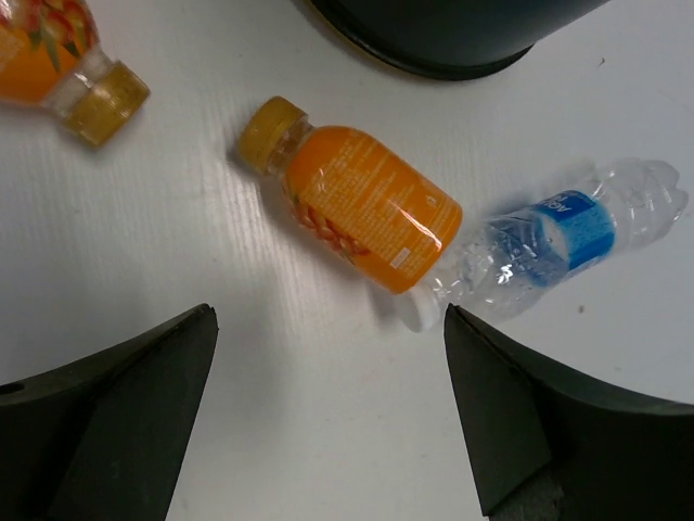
Q: Would you mind estimating how wide the orange bottle at 352,192 is? Answer in a sentence.
A: I'd estimate 55 mm.
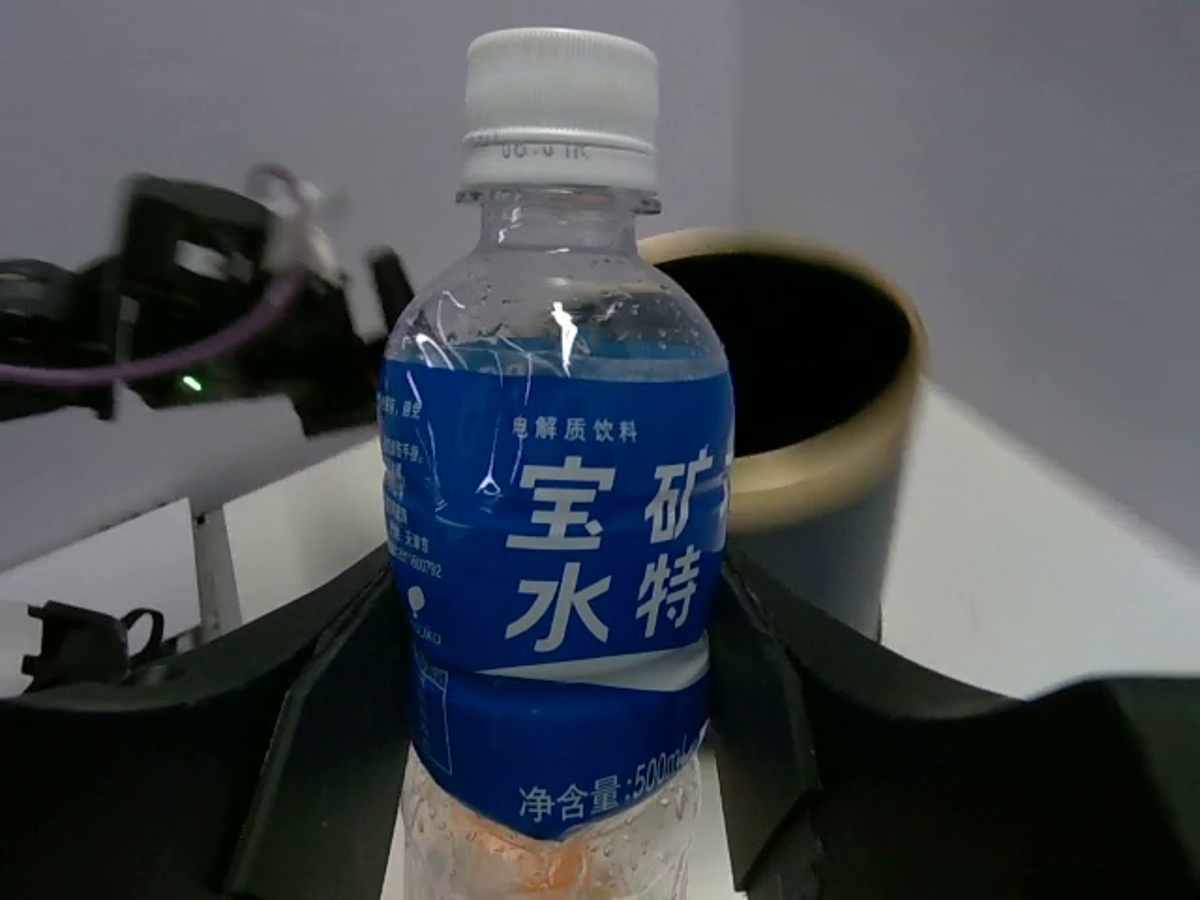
Q: Would you mind estimating how wide the blue label at 555,505 is? Answer in a sentence.
A: I'd estimate 52 mm.
